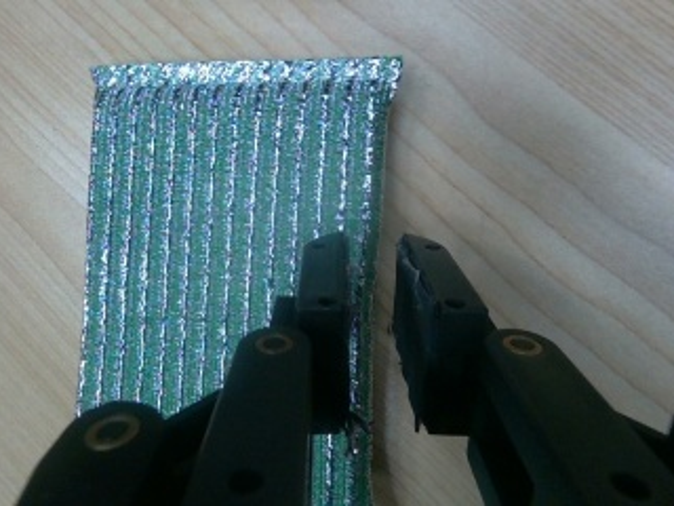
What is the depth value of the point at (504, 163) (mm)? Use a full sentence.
Looking through the camera, the point at (504, 163) is about 128 mm away.
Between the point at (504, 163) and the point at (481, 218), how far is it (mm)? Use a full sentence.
The Euclidean distance from the point at (481, 218) to the point at (504, 163) measures 16 mm.
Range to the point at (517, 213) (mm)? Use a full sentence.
The camera depth at the point at (517, 213) is 127 mm.
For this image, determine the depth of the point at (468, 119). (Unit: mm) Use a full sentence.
In this image, the depth of the point at (468, 119) is roughly 130 mm.
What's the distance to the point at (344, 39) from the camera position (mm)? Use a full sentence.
Looking through the camera, the point at (344, 39) is about 136 mm away.
